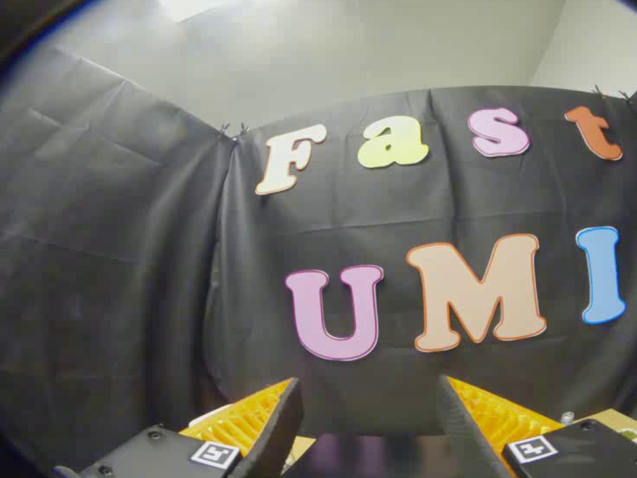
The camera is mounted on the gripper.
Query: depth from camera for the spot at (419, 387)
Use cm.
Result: The camera is 61.4 cm from the spot at (419, 387).
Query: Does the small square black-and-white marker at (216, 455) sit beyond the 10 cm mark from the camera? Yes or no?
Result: No.
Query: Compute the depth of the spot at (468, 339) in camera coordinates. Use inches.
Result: It's 23.8 in away.
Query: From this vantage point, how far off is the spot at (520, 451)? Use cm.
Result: Depth: 4.2 cm.
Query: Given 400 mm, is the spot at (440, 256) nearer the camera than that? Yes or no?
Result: No.
